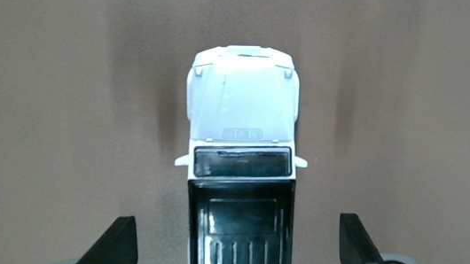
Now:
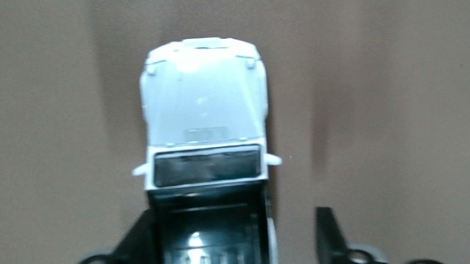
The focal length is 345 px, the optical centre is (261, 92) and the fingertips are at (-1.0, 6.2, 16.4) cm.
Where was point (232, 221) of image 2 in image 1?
[261, 214]
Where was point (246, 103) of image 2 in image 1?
[280, 108]
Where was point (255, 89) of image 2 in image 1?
[290, 97]
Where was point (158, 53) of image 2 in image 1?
[204, 56]
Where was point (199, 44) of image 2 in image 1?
[241, 51]
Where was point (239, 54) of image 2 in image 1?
[278, 64]
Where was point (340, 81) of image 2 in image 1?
[360, 83]
